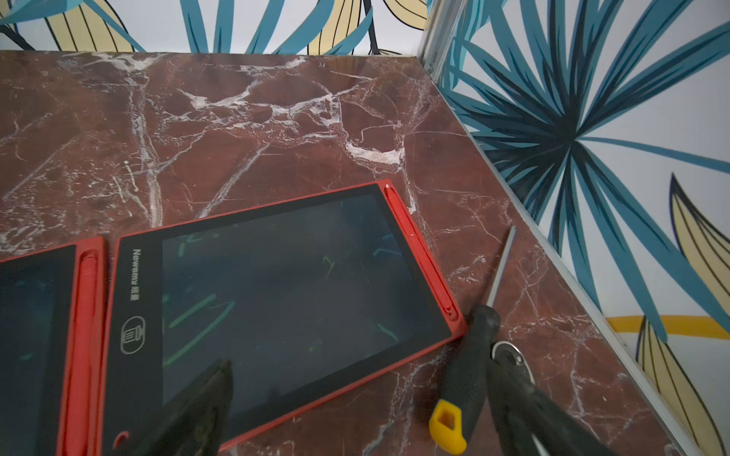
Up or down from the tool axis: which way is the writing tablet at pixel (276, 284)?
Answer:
down
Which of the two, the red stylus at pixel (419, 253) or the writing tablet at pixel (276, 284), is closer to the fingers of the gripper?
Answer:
the writing tablet
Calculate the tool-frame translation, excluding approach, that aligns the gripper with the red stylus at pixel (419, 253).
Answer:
right: 5.0 cm, down: 3.0 cm
